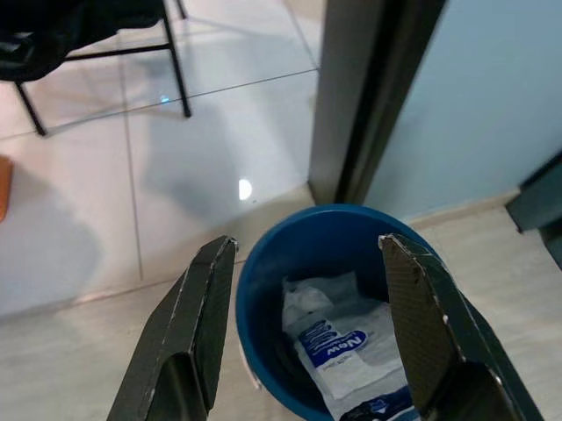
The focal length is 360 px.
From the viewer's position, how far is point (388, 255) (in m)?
0.107

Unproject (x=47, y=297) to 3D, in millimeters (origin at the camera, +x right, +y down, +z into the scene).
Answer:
(-530, 197, 795)

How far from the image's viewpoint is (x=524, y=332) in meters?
0.764

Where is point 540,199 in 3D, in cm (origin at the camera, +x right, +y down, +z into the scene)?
(56.3, -2.4, 77.4)

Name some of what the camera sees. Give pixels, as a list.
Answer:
- round blue plastic bucket [303, 264]

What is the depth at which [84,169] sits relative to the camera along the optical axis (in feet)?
3.016

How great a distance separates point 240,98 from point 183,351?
1.020 m

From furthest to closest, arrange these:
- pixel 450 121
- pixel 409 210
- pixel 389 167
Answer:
pixel 409 210
pixel 389 167
pixel 450 121

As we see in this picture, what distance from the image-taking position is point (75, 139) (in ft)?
3.145

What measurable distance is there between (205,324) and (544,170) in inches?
35.99

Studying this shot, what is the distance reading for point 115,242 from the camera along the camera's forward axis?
84.4 centimetres

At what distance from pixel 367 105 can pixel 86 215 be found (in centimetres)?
74.2

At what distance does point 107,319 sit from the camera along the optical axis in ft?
2.538

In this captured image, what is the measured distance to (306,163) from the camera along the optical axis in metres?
0.930

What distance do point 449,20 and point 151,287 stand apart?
0.743 metres

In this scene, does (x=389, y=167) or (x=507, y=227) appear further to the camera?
(x=507, y=227)

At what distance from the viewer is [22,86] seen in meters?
0.888

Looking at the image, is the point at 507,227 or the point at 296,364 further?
the point at 507,227
